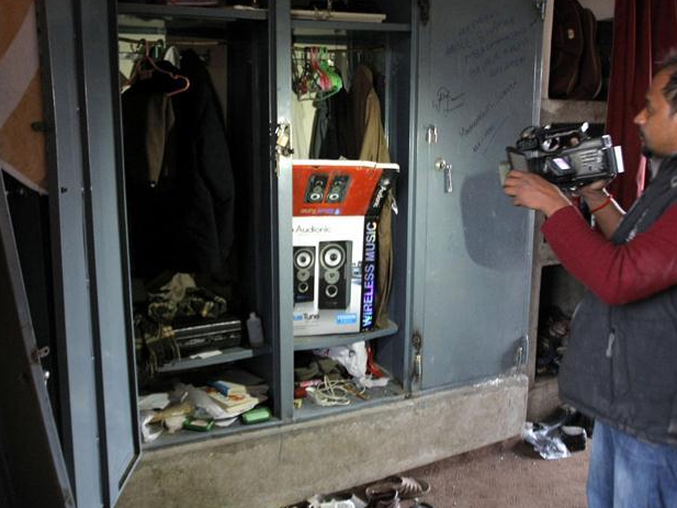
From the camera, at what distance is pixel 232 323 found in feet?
7.10

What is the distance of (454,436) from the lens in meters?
2.57

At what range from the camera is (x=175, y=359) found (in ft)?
6.76

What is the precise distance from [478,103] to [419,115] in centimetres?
26

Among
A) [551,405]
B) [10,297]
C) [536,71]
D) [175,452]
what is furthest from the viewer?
[551,405]

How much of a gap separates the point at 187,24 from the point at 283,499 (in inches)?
68.2

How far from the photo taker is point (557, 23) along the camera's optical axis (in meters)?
2.59

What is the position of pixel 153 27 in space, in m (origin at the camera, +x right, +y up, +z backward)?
(-0.67, 0.82, -2.16)

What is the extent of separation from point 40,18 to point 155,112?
98 cm

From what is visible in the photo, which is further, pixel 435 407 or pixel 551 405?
pixel 551 405

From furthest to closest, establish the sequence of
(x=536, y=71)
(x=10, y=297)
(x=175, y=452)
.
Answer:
(x=536, y=71), (x=175, y=452), (x=10, y=297)

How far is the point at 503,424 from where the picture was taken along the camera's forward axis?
8.80 ft

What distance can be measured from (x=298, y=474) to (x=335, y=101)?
4.65 feet

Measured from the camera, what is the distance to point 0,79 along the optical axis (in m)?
1.08

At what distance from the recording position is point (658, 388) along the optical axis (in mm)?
1401

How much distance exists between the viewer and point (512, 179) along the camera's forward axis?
5.35ft

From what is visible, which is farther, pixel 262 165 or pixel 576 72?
pixel 576 72

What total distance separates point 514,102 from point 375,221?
0.71 meters

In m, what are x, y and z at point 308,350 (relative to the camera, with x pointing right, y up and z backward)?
(-0.13, -0.40, -2.58)

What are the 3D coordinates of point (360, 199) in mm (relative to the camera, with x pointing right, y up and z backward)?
(80, 205, -2280)

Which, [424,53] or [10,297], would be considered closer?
[10,297]

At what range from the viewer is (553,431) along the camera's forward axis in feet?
9.00

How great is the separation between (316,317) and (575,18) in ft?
5.36
